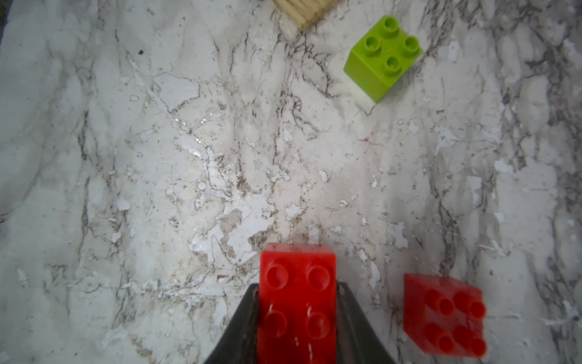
- What is the Euclidean distance between the lime square brick at <382, 58> and the square red brick at <444, 315>?
- 13.3 cm.
- Between the point at <77, 317> and the long red studded plastic brick at <296, 318>, what's the distance?
- 13.5 cm.
- If I'm looking through this camera, how far away is the lime square brick at <382, 58>?
- 12.1 cm.
- farther from camera: the long red studded plastic brick at <296, 318> or the square red brick at <444, 315>?
- The square red brick.
